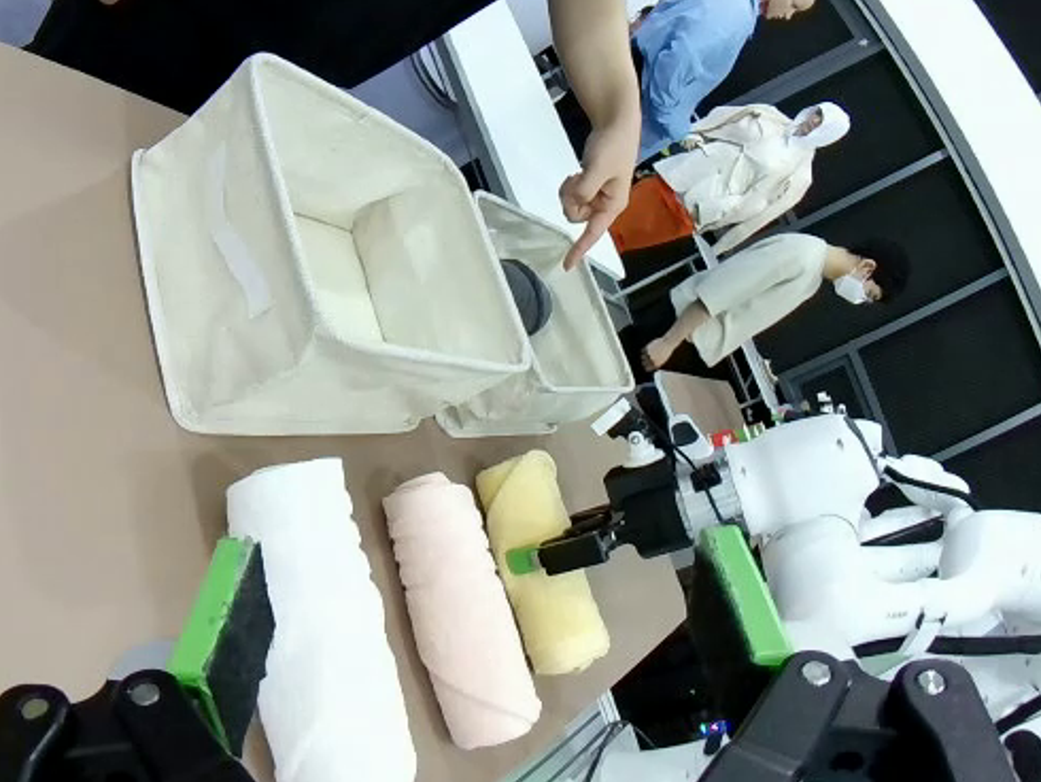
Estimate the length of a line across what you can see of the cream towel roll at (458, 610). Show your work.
Actual size ≈ 7.2 cm
Edges: (412, 625), (503, 596)
Size in pixels = √((503 − 412)² + (625 − 596)²) = 96 px
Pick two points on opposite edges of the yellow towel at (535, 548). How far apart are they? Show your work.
Actual size ≈ 20.7 cm
Edges: (509, 462), (573, 670)
Size in pixels = √((573 − 509)² + (670 − 462)²) = 218 px
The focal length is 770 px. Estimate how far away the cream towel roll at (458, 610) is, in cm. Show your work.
Depth = focal length × actual size / size in pixels = 770 × 7.2 / 96 = 57.8 cm
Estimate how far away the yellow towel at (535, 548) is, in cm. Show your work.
Depth = focal length × actual size / size in pixels = 770 × 20.7 / 218 = 73.1 cm
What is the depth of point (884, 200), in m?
3.503
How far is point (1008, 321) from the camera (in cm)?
316.4
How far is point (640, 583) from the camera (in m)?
1.012
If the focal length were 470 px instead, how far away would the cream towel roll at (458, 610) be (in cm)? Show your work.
Depth = focal length × actual size / size in pixels = 470 × 7.2 / 96 = 35.2 cm
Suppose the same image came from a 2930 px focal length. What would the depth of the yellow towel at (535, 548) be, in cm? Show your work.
Depth = focal length × actual size / size in pixels = 2930 × 20.7 / 218 = 278.2 cm
